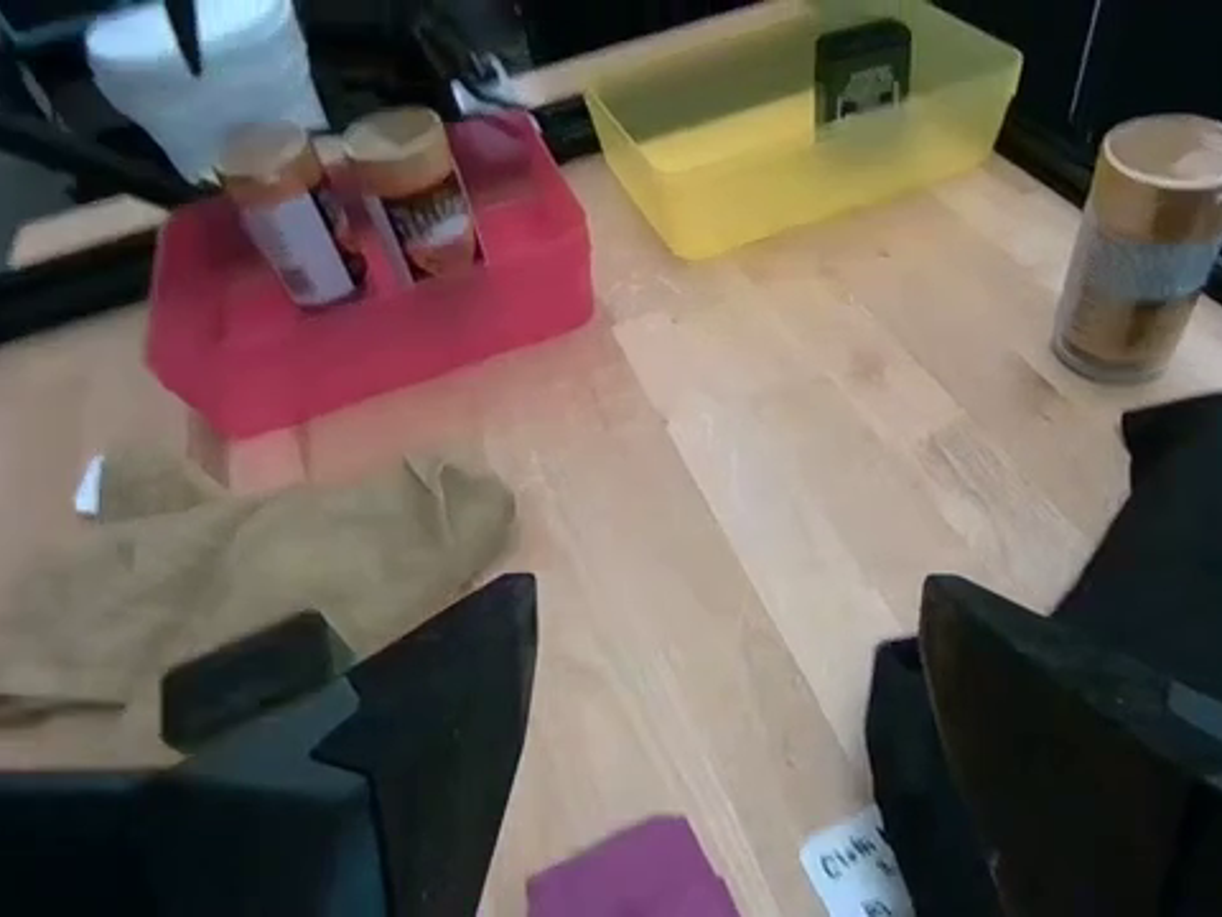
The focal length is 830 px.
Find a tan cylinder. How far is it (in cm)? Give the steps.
Pixel: (1174, 166)
Opposite edges: (1082, 221), (1210, 272)
Span in the image = sqrt((1210 - 1082)^2 + (272 - 221)^2) = 138 px
Real span: about 6.0 cm
Distance = focal length * real span / span in the image = 830 * 6.0 / 138 = 36.1 cm
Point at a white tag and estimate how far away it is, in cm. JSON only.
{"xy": [846, 857], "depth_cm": 28.7}
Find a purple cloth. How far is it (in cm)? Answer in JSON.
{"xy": [642, 877], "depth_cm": 27.3}
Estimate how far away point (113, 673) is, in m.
0.37
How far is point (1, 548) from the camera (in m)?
0.45
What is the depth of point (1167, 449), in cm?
33.7
